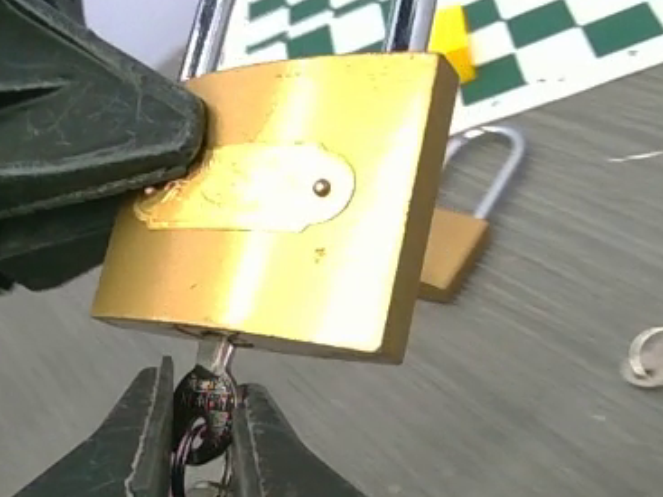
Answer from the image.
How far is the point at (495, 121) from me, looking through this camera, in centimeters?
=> 46.3 cm
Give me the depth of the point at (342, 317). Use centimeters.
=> 12.7 cm
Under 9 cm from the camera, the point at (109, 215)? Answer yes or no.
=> no
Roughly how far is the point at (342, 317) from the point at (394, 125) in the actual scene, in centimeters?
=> 3.3 cm
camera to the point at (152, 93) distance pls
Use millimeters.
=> 148 mm
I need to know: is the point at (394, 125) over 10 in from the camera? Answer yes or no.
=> no
